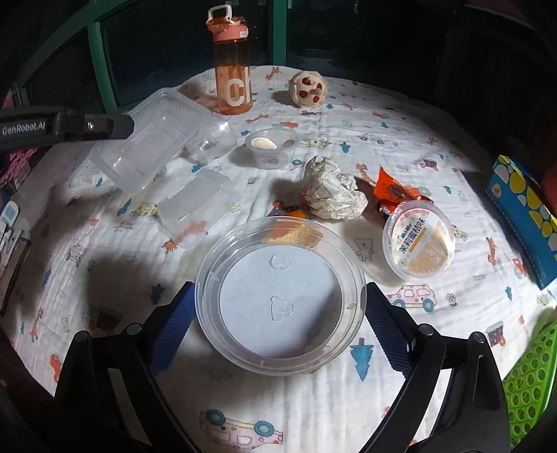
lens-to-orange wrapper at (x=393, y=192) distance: 7.9 inches
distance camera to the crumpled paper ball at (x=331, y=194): 6.8 inches
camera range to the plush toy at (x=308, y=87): 14.4 inches
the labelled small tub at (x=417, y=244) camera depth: 6.0 inches
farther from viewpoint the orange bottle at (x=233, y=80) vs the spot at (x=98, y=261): the orange bottle at (x=233, y=80)
